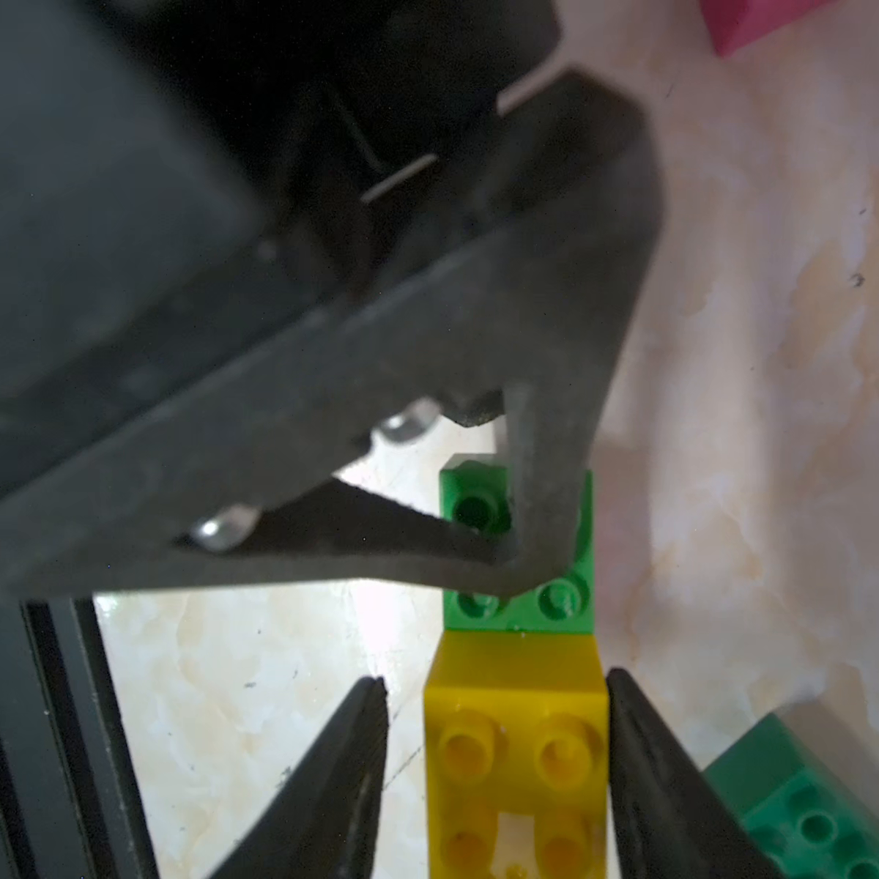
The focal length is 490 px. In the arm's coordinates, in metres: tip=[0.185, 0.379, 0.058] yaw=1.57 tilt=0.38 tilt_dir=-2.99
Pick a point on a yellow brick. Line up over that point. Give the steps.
Yellow brick: at (517, 691)
Going straight down, the gripper lands at: (499, 709)
Offset right in the picture ≈ 0.003 m
Offset up in the picture ≈ 0.010 m
Picture right, in the arm's axes = (cos(yaw), sin(yaw)) = (cos(1.57), sin(1.57)) = (0.001, 1.000)
Picture up, in the arm's axes = (-sin(yaw), cos(yaw)) = (-1.000, 0.001)
Move = offset right * picture right + offset up * picture up = 0.003 * (0.001, 1.000) + 0.010 * (-1.000, 0.001) = (-0.010, 0.003) m
New position = tip + move = (0.185, 0.379) + (-0.010, 0.003) = (0.175, 0.382) m
Distance to move = sqrt((-0.010)^2 + 0.003^2) = 0.010 m
Lined up before the move (within 0.02 m)? 0.010 < 0.02, so yes
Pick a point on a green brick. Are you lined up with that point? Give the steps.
Green brick: at (556, 606)
Going straight down, the gripper lands at: (499, 709)
Offset right in the picture ≈ 0.011 m
Offset up in the picture ≈ 0.017 m
Picture right, in the arm's axes = (cos(yaw), sin(yaw)) = (cos(1.57), sin(1.57)) = (0.001, 1.000)
Picture up, in the arm's axes = (-sin(yaw), cos(yaw)) = (-1.000, 0.001)
Move = offset right * picture right + offset up * picture up = 0.011 * (0.001, 1.000) + 0.017 * (-1.000, 0.001) = (-0.017, 0.011) m
New position = tip + move = (0.185, 0.379) + (-0.017, 0.011) = (0.168, 0.390) m
Distance to move = sqrt((-0.017)^2 + 0.011^2) = 0.02025 m
Lined up (within 0.02 m)? 0.02025 >= 0.02, so no
